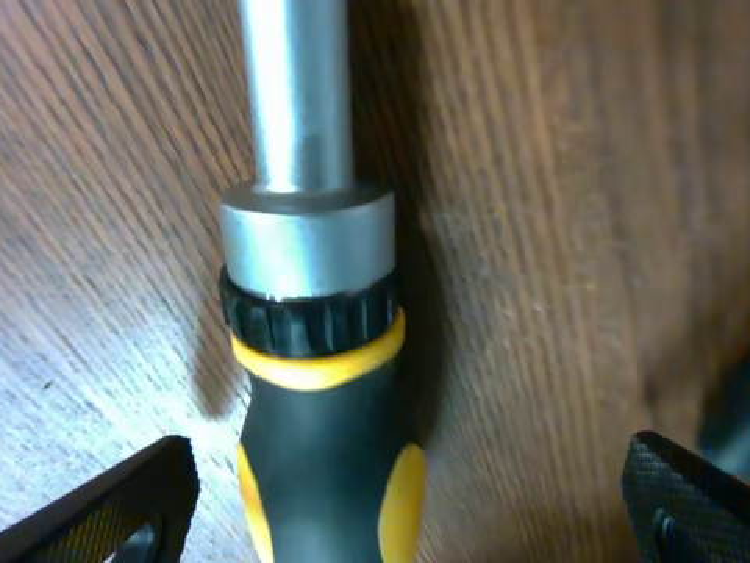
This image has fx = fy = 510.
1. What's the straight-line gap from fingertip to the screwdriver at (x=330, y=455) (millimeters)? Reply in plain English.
That's about 28 millimeters.
